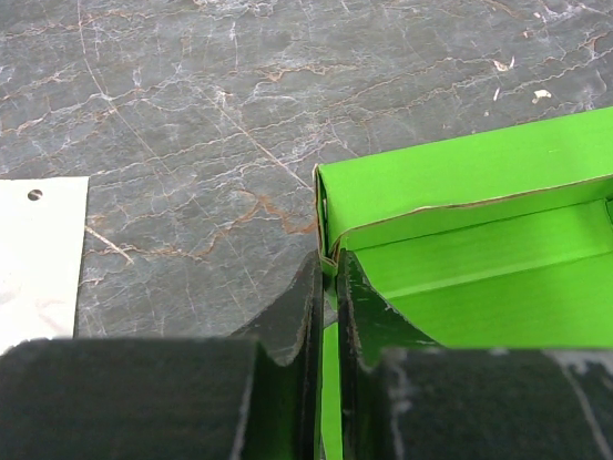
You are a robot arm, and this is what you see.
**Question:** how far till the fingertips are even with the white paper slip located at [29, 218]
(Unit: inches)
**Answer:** That'd be 1.6in.

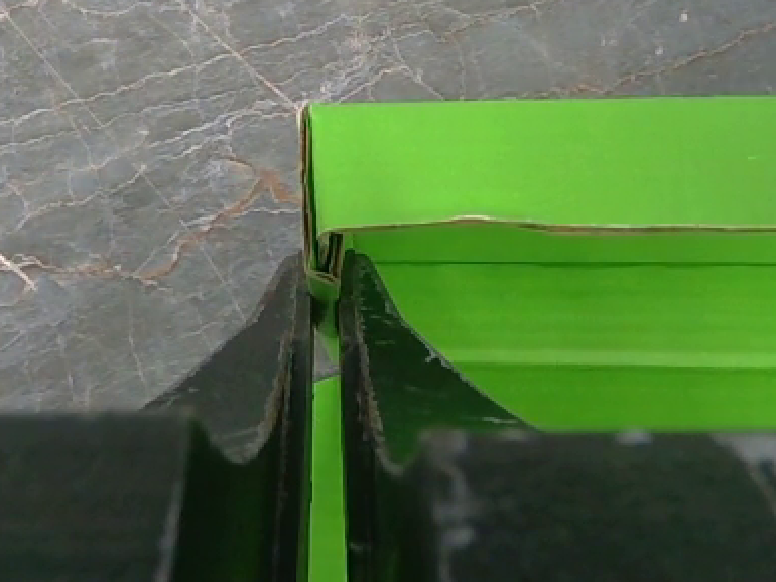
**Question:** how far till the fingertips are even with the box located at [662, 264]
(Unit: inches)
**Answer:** That'd be 0.7in.

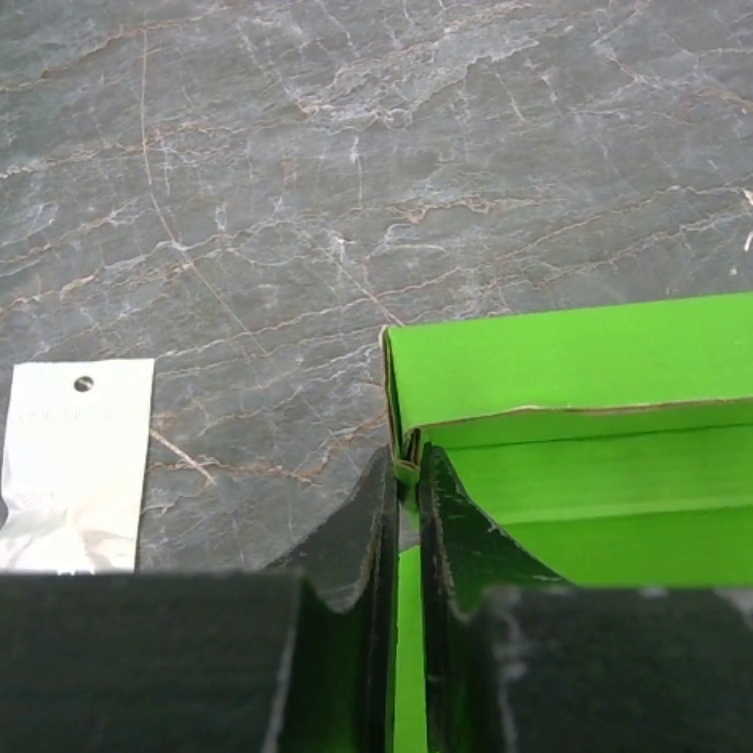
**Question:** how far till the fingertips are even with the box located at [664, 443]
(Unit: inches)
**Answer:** That'd be 0.8in.

